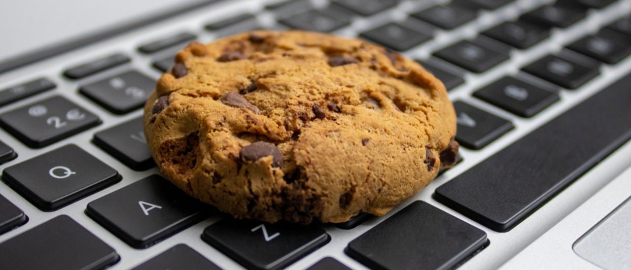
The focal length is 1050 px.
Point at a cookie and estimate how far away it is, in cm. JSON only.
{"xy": [297, 126], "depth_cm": 18.6}
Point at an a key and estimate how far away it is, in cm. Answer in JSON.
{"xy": [146, 211], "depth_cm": 18.4}
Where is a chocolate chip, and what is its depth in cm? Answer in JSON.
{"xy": [262, 152], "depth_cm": 17.8}
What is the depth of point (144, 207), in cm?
18.5
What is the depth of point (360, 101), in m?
0.195
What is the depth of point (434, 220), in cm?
18.6
